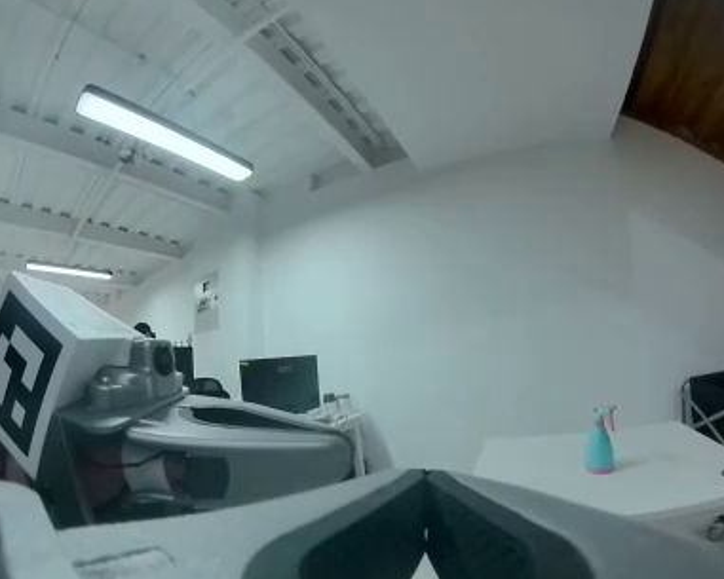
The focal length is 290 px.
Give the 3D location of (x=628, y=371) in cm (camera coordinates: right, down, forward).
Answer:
(154.5, 45.4, 118.7)

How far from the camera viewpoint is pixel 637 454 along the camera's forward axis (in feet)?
1.698

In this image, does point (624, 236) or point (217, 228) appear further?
point (217, 228)

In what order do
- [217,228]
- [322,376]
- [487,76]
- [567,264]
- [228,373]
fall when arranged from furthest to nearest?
[217,228] → [228,373] → [322,376] → [567,264] → [487,76]

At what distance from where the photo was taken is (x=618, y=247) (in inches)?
52.25

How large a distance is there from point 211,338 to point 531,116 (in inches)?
126.39

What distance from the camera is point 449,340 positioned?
5.909ft

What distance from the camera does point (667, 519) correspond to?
245mm

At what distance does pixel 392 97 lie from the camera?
56.82 inches

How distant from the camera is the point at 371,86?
1.367 meters

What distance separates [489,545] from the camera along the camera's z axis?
0.057m

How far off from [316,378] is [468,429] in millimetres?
1078

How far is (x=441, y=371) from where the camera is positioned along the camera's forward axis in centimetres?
179.7

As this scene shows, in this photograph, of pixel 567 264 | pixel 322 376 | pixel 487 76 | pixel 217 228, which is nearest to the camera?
pixel 487 76

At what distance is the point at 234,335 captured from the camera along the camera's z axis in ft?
8.527

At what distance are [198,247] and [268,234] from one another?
0.960 metres

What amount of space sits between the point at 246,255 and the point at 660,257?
326.6 centimetres

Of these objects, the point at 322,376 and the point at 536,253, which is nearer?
the point at 536,253

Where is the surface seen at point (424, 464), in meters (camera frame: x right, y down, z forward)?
(0.397, 1.220, 1.748)

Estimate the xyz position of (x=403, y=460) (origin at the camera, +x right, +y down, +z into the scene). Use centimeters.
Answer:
(26.0, 122.5, 183.2)

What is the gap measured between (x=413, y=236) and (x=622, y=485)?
1.874m

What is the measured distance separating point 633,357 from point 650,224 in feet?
2.843
